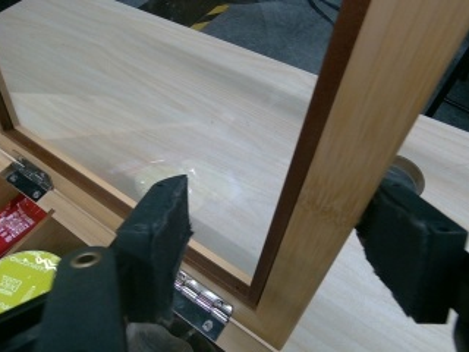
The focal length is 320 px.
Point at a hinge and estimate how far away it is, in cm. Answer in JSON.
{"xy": [27, 178], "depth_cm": 20.4}
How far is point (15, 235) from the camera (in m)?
0.202
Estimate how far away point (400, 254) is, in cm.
7.7
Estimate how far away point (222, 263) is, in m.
0.151
